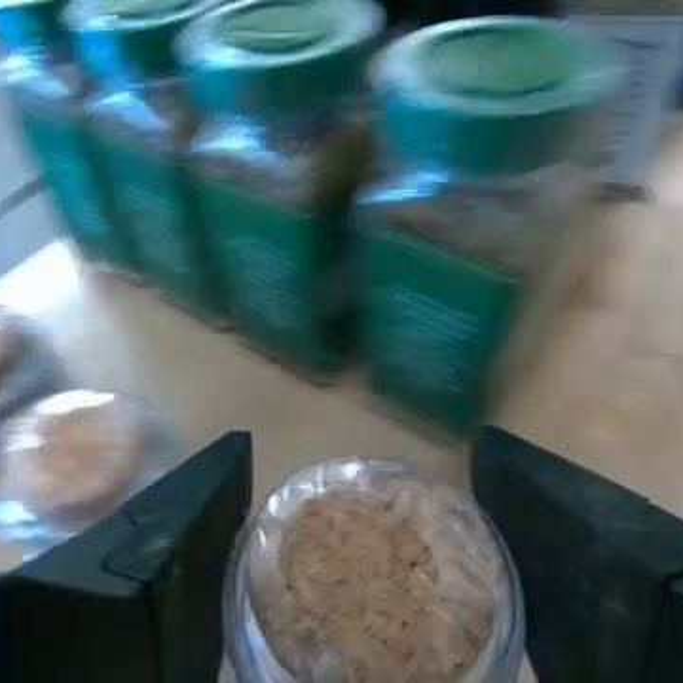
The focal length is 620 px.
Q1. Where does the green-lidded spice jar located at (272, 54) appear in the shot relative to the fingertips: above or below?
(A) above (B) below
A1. (A)

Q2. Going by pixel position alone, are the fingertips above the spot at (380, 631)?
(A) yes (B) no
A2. (A)

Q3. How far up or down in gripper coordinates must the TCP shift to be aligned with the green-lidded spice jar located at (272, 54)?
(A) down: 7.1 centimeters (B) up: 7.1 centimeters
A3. (B)

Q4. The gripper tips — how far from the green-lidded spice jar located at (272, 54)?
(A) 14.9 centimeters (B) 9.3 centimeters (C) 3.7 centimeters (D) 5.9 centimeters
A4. (B)

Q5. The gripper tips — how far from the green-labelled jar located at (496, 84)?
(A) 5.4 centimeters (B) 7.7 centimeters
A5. (B)

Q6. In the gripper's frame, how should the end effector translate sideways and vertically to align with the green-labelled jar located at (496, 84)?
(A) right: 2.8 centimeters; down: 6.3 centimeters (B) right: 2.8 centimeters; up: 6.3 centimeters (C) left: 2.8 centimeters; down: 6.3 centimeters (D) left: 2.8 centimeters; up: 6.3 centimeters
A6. (B)

